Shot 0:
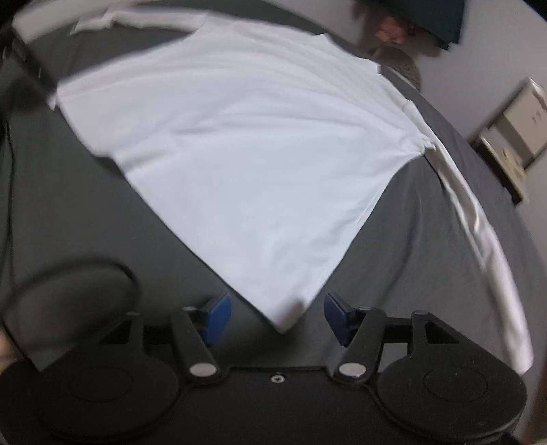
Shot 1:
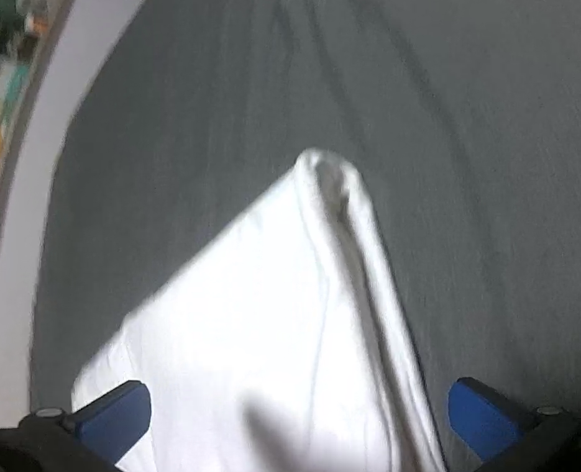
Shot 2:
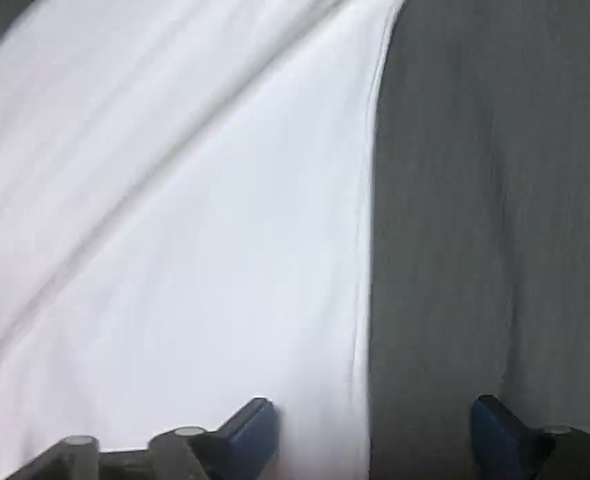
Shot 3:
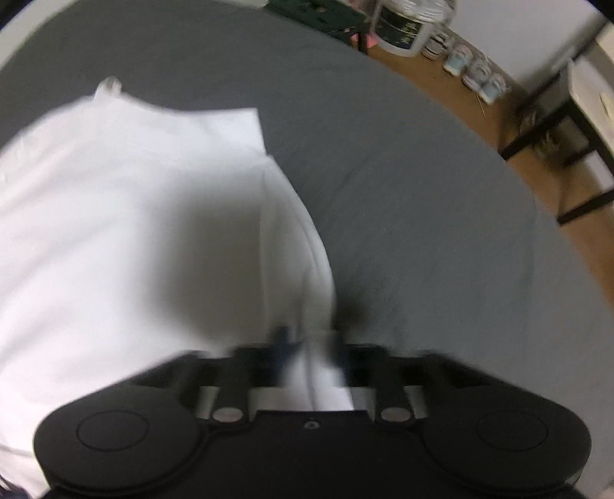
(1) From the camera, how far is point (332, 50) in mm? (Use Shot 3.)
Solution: 174 mm
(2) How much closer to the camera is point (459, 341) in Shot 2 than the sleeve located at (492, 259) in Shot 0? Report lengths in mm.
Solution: 135 mm
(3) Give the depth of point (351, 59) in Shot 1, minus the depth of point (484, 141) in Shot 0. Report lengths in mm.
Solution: -663 mm
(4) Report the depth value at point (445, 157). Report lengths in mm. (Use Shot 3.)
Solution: 168 mm
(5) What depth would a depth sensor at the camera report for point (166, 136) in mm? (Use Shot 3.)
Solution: 143 mm
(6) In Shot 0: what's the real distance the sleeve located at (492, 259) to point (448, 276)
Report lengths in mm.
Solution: 132 mm
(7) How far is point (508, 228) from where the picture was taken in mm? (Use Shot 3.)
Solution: 167 mm
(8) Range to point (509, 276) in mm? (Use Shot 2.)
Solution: 163 mm
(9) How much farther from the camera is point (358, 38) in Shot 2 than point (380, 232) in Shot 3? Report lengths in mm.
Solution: 86 mm
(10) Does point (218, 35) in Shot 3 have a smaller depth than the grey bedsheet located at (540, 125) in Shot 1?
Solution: nope
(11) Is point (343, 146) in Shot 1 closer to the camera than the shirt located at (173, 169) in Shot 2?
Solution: yep
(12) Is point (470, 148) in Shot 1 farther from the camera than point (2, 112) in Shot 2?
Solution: nope
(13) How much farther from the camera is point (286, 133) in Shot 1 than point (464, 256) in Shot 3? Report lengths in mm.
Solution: 82 mm
